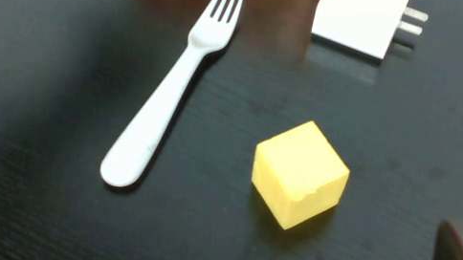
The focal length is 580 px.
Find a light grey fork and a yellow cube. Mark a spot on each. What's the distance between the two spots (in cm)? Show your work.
Light grey fork: at (124, 163), depth ≈ 31.5 cm
Yellow cube: at (300, 176), depth ≈ 28.6 cm
Difference in the image plane ≈ 9.3 cm
Depth difference = 31.5 − 28.6 = 2.9 cm
Total distance = √(difference in the image plane² + depth difference²) = √(9.3² + 2.9²) = 9.7 cm
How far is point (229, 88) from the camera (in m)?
0.36
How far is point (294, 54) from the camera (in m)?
0.38
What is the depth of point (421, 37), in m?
0.40
